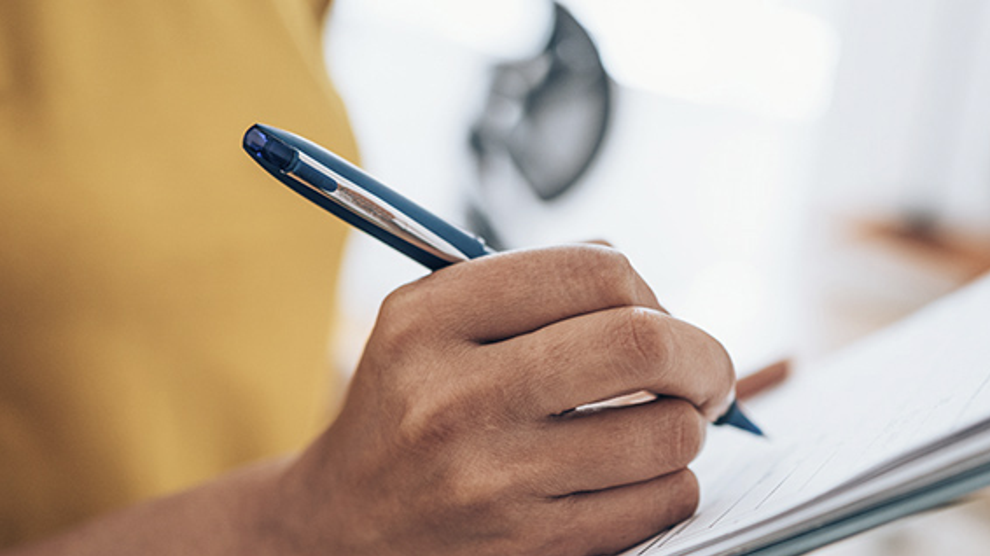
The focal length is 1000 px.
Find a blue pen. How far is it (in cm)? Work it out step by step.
Position in the image: (378, 208)
Edges: (245, 135), (759, 429)
Span in the image = sqrt((759 - 245)^2 + (429 - 135)^2) = 592 px
Actual span ≈ 13.3 cm
Depth = focal length * actual span / span in the image = 1000 * 13.3 / 592 = 22.5 cm
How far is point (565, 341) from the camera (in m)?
0.213
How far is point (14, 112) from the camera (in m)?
0.319
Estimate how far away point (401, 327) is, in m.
0.224
